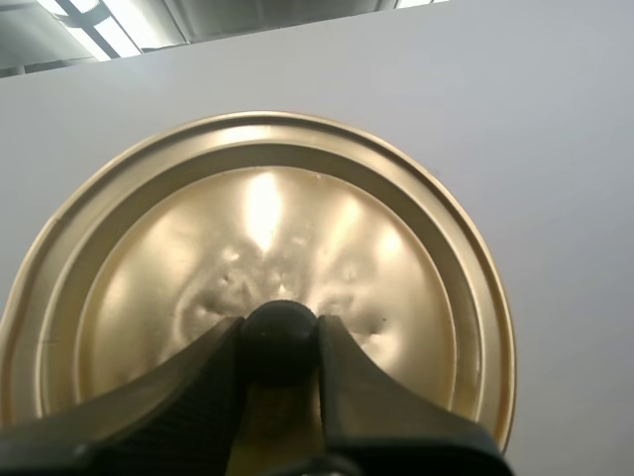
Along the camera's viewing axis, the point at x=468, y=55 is 39.5 centimeters out.
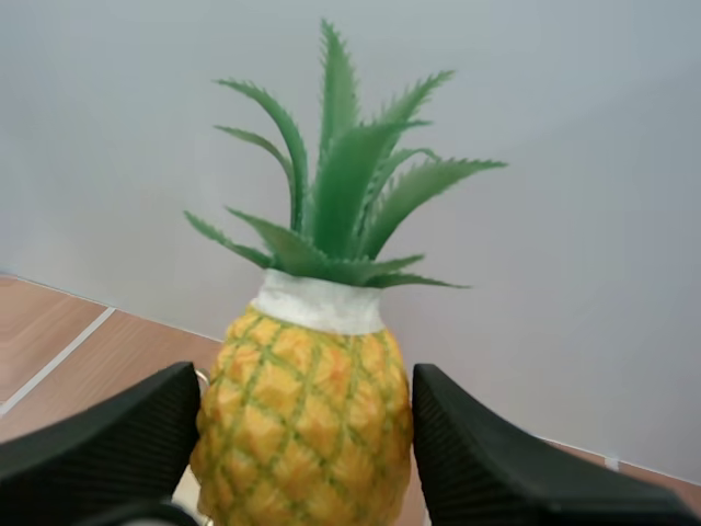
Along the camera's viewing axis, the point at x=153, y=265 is 47.3 centimeters out.
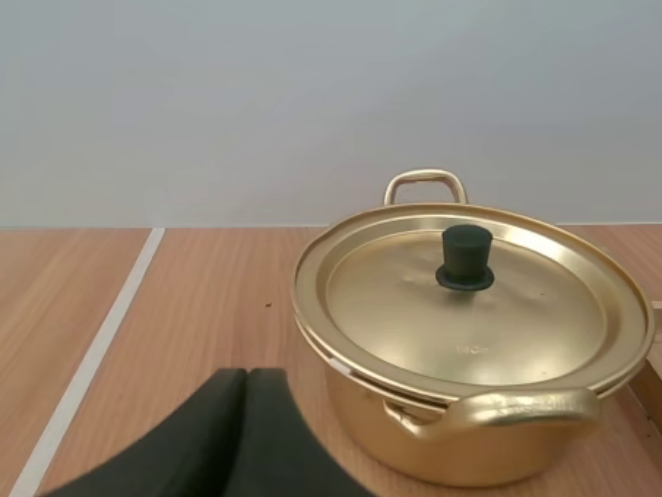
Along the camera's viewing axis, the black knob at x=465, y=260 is 26.8 centimeters out.
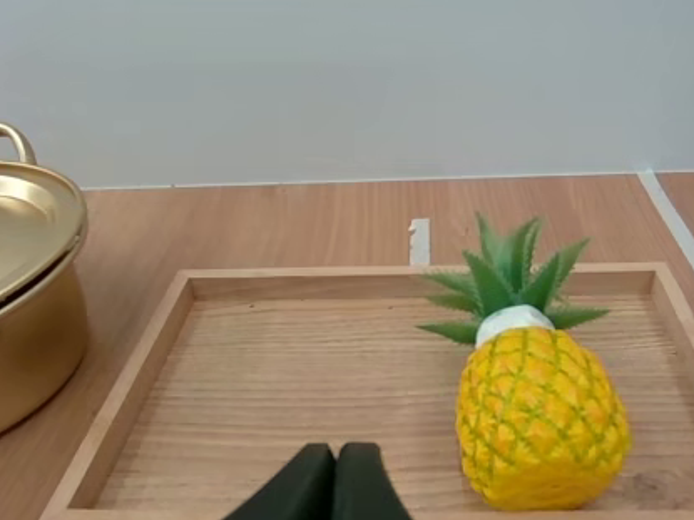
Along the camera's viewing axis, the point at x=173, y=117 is 47.3 centimeters out.
